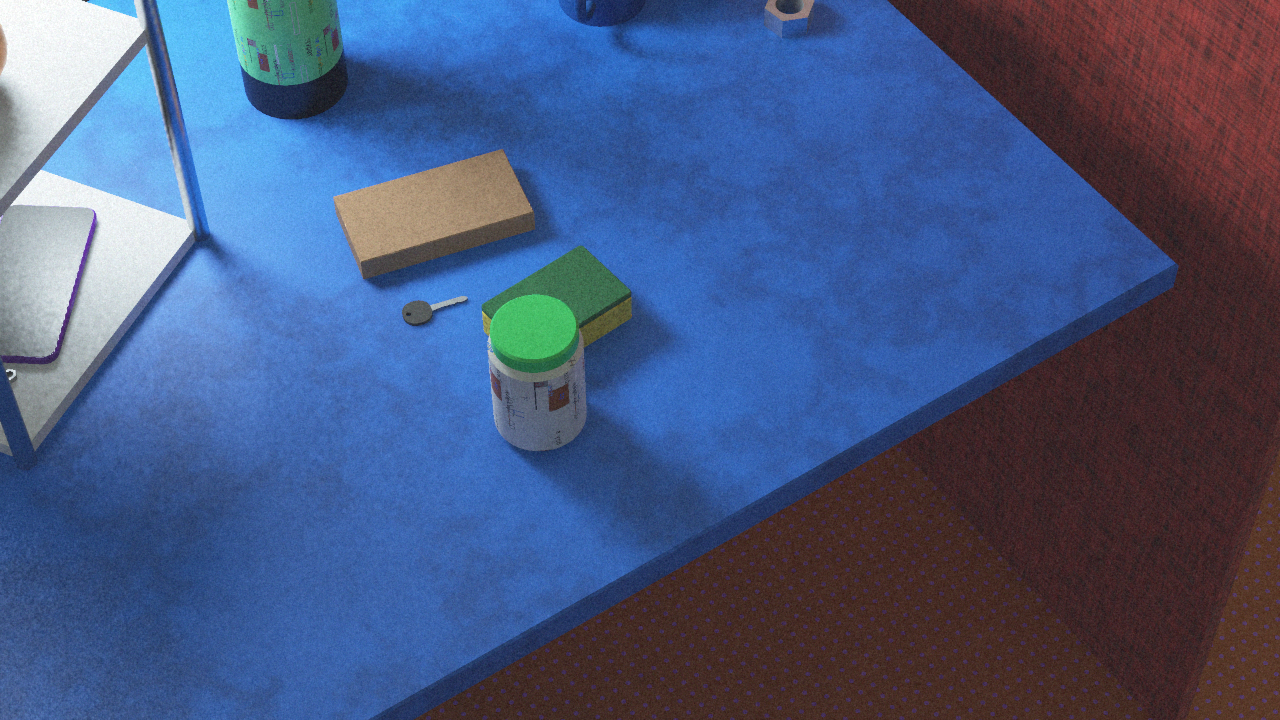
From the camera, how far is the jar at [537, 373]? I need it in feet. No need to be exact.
~5ft
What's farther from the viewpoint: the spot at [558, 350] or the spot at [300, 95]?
The spot at [300, 95]
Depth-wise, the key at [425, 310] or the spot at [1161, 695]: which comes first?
The key at [425, 310]
